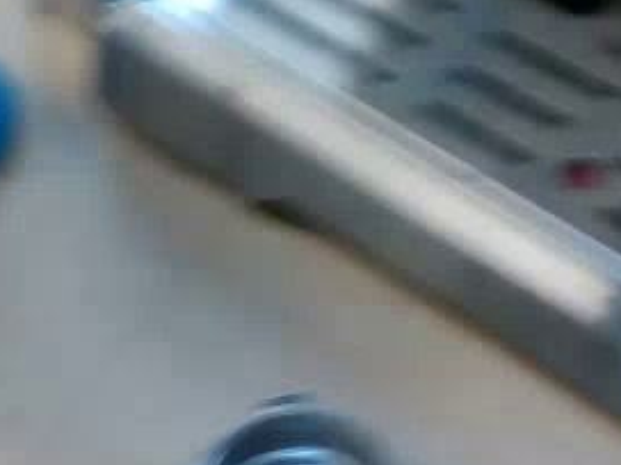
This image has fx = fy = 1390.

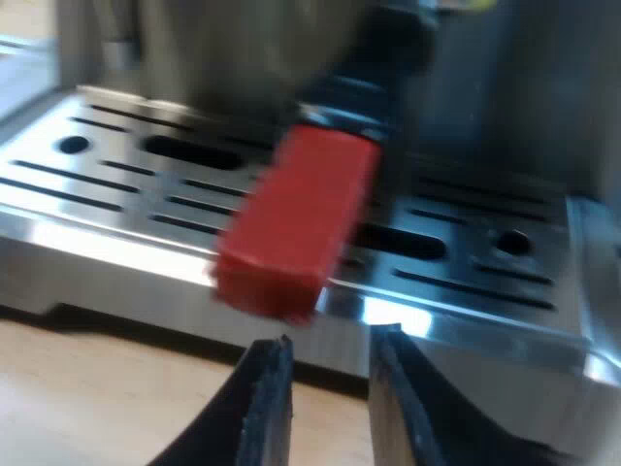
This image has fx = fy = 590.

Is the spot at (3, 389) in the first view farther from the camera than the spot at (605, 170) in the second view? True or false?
True
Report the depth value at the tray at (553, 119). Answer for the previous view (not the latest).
0.392 m
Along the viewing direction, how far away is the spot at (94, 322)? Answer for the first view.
0.433 m
